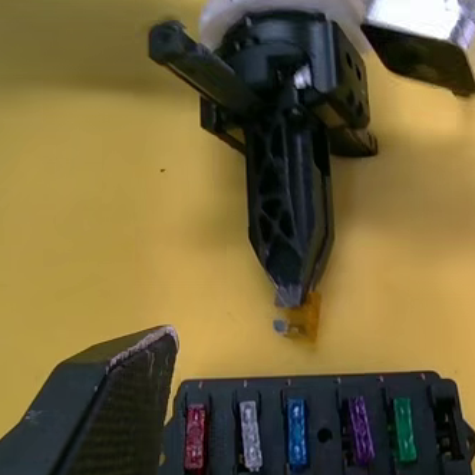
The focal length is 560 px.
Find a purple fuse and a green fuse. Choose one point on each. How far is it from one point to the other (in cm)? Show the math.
Purple fuse: pixel (365, 452), depth ~ 16.3 cm
Green fuse: pixel (402, 403), depth ~ 17.2 cm
Offset in the image plane ~ 1.7 cm
Depth offset = 17.2 - 16.3 = 0.9 cm
Straight-line distance = sqrt(offset in the image plane**2 + depth offset**2) = sqrt(1.7**2 + 0.9**2) = 1.9 cm
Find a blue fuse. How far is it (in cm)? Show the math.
Location: (297, 449)
Edge pixels: (297, 399), (297, 469)
Span in the image = 469 - 399 = 70 px
True span ~ 2.0 cm
Distance = focal length * true span / span in the image = 560 * 2.0 / 70 = 16.0 cm
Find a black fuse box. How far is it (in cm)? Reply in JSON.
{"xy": [329, 452], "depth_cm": 16.6}
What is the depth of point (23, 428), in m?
0.065
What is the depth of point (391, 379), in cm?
17.9
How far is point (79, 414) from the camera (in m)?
0.066
